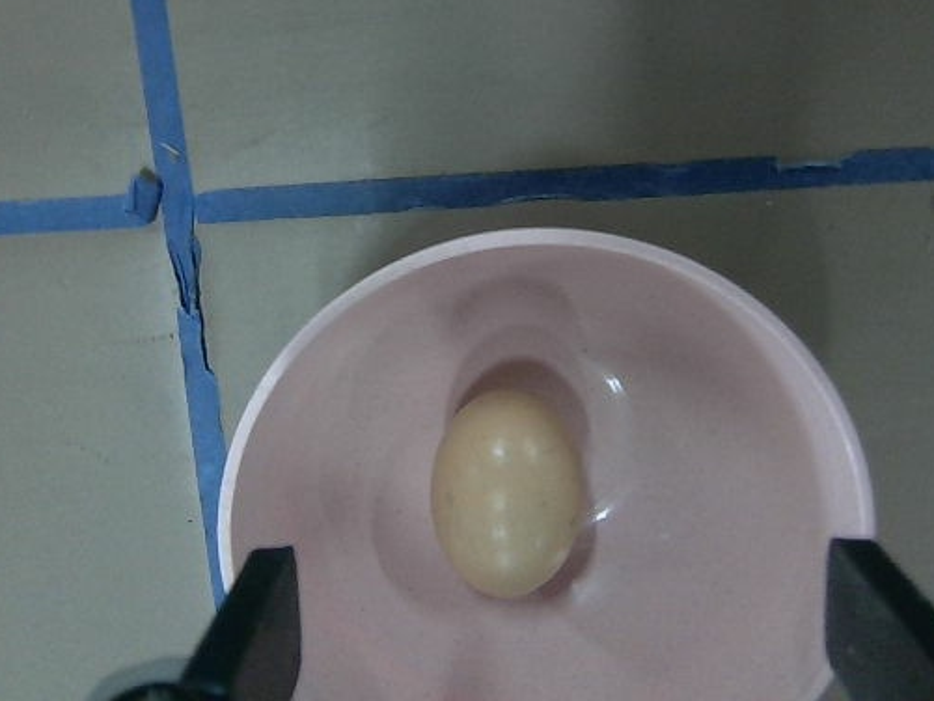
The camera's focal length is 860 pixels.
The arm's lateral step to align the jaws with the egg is 0.008m left.
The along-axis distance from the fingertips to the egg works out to 0.068m.
